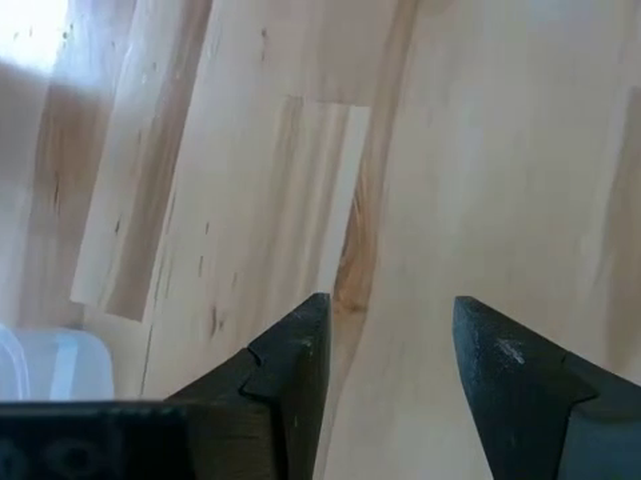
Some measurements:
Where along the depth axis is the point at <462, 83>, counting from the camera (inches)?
The point at <462, 83> is at a depth of 6.5 inches.
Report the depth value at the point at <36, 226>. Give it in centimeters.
The z-distance from the camera to the point at <36, 226> is 23.3 centimeters.
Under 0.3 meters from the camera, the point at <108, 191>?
Yes
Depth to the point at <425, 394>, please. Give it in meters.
The distance between the lens and the point at <425, 394> is 0.162 meters.
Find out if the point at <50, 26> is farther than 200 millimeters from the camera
Yes
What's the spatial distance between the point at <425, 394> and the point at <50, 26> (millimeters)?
The direct distance between the point at <425, 394> and the point at <50, 26> works out to 263 millimeters.
